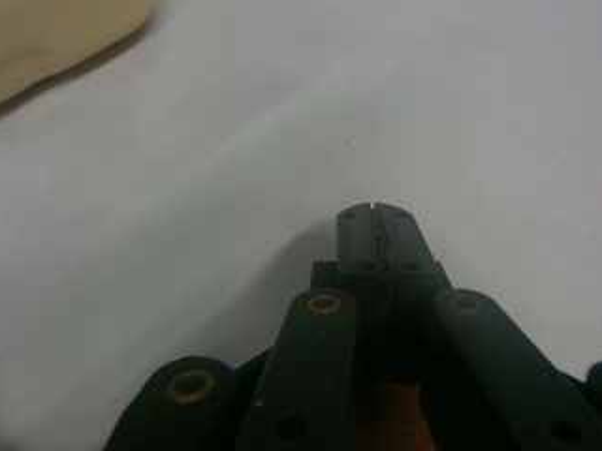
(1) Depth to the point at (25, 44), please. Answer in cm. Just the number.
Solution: 11.1
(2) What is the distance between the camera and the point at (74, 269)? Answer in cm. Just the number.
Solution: 11.2
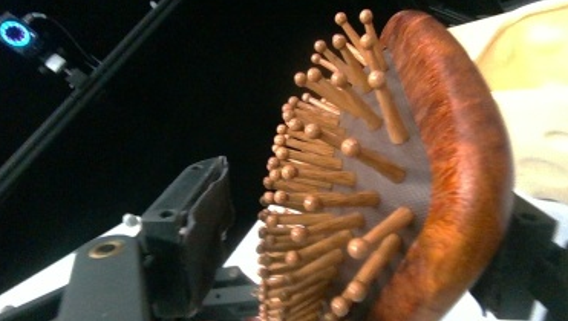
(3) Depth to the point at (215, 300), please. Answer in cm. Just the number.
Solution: 19.2
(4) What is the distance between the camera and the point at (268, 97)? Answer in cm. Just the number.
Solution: 118.7
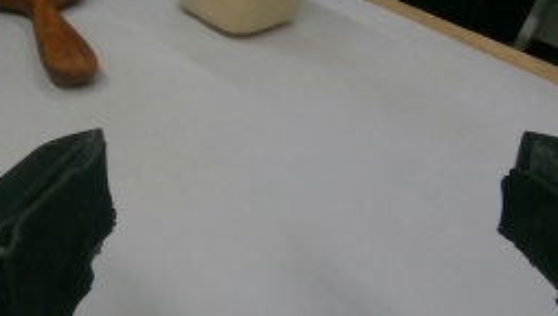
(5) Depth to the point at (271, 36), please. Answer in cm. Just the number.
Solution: 37.6
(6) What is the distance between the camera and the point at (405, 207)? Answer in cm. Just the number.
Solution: 24.7
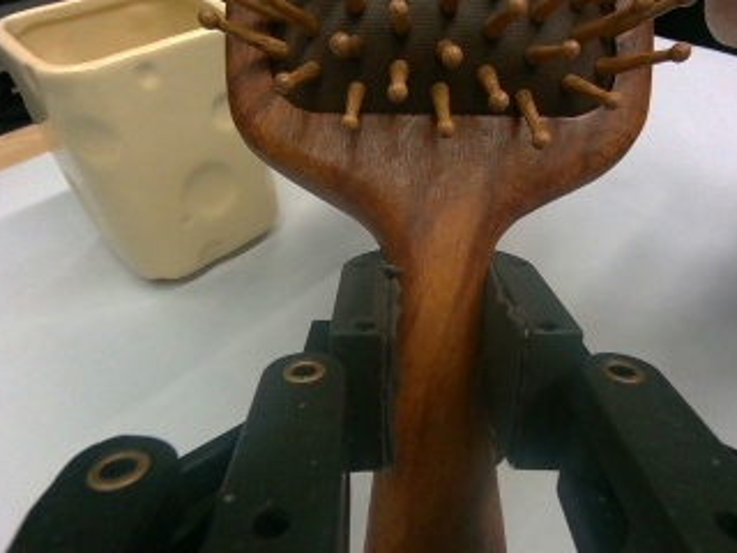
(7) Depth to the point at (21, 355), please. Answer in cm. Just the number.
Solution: 23.0
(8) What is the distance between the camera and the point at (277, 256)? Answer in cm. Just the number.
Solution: 26.8
